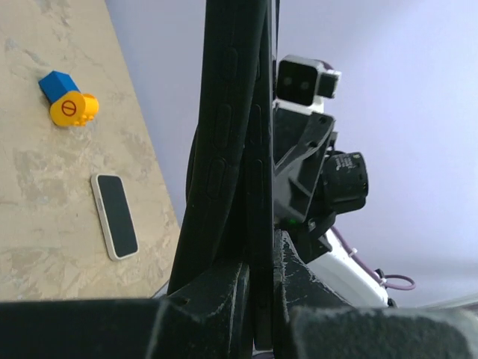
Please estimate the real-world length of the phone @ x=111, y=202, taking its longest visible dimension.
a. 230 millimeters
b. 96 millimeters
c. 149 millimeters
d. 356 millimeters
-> c
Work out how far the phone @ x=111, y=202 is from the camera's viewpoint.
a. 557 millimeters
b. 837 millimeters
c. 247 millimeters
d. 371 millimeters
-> a
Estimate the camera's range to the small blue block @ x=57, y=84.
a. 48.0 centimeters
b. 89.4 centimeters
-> a
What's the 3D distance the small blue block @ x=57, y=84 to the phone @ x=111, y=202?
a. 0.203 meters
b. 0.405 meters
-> a
